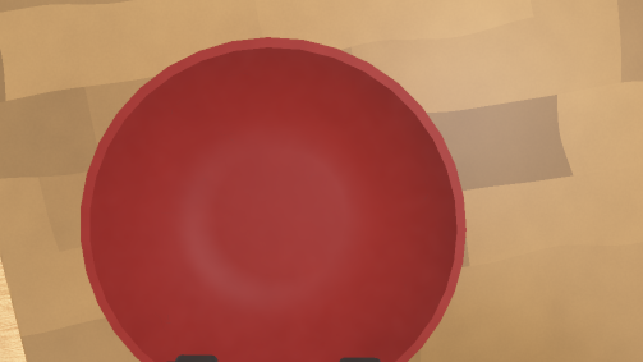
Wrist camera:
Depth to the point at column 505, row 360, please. Approximately 21.8 cm.
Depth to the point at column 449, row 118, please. Approximately 20.4 cm.
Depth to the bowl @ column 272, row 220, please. Approximately 20.5 cm.
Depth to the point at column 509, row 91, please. Approximately 20.3 cm.
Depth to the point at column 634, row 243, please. Approximately 21.2 cm.
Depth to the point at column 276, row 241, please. Approximately 20.6 cm.
